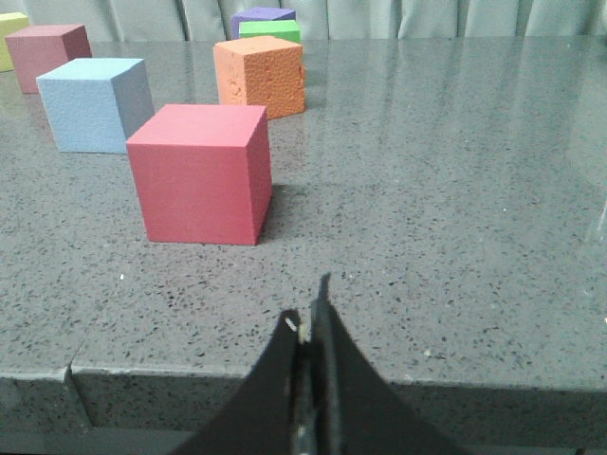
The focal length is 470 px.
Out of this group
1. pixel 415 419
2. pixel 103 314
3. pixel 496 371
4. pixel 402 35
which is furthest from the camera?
pixel 402 35

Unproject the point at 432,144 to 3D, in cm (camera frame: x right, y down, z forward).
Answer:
(10.4, -5.7, 37.1)

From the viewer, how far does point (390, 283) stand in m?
0.23

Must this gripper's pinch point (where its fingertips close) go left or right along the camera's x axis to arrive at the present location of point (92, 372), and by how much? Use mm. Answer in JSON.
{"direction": "left", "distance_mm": 87}

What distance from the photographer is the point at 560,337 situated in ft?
0.64

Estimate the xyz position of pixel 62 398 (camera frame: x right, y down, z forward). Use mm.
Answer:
(-98, 75, 193)

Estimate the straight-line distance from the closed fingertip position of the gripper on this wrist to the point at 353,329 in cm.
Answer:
9.0

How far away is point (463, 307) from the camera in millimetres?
213

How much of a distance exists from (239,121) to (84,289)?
0.383 ft

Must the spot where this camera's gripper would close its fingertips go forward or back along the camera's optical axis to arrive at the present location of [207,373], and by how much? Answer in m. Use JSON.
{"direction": "forward", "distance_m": 0.070}

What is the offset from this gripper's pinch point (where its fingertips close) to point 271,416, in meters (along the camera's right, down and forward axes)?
(-0.007, -0.002, -0.046)

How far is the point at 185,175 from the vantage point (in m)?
0.24

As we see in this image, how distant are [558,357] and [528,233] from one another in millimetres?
91

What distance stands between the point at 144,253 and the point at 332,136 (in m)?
0.20

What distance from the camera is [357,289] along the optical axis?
0.23 metres

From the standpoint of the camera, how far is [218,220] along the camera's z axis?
0.825ft

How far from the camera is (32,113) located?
46.3 centimetres

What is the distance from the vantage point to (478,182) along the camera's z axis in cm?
31.4

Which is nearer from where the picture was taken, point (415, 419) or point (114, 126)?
point (415, 419)

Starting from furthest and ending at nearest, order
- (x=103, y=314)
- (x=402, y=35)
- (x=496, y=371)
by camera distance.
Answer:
(x=402, y=35), (x=103, y=314), (x=496, y=371)

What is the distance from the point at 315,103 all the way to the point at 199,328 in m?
0.31

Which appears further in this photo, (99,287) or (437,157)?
(437,157)

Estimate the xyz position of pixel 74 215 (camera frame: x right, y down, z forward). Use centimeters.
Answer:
(-14.0, -0.1, 29.2)

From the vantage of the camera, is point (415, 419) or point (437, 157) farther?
point (437, 157)

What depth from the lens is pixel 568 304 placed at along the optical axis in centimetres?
21.3

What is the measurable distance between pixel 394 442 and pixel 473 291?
17.4 centimetres
